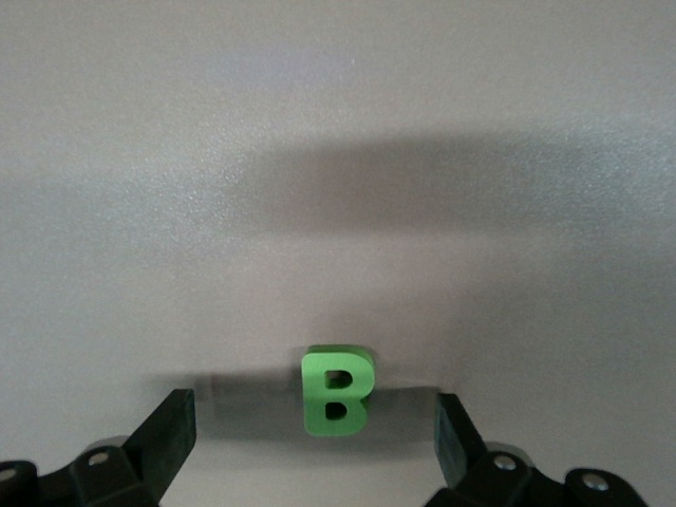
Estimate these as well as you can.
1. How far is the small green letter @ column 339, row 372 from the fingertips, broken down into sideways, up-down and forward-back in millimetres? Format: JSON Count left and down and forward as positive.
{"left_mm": -10, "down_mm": -23, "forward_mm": -16}
